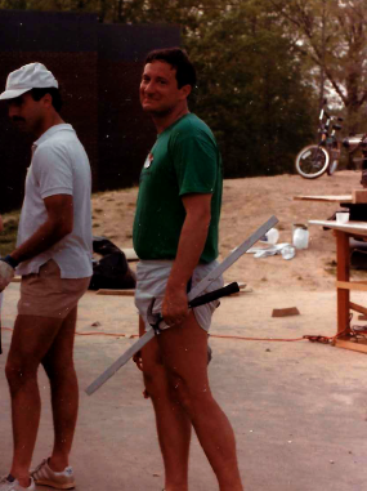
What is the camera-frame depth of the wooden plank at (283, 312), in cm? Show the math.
Edges: (271, 313), (299, 311)
Real span across the view ≈ 30.4 cm
Apparent span = √((299 − 271)² + (313 − 311)²) = 28 px
Focal length ≈ 940 px
Depth = focal length × real span / apparent span = 940 × 30.4 / 28 = 1020.6 cm
